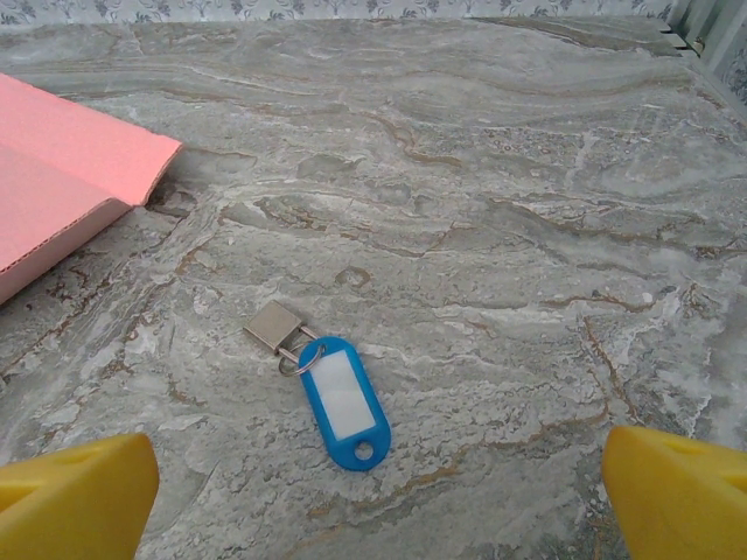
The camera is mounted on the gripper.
Q: For the box located at (64,188) to reach the blue key tag located at (340,403), which depth direction relative to the camera is needed: farther or closer?
A: Closer
Q: For the blue key tag located at (340,403) to end up at the box located at (64,188), does it shift right or left?
A: Left
Q: With this view, which vertical direction should the gripper go to line up with the box located at (64,188)?
A: Up
Q: Which direction on screen, down or up, brings the box located at (64,188) to the blue key tag located at (340,403)?
A: Down
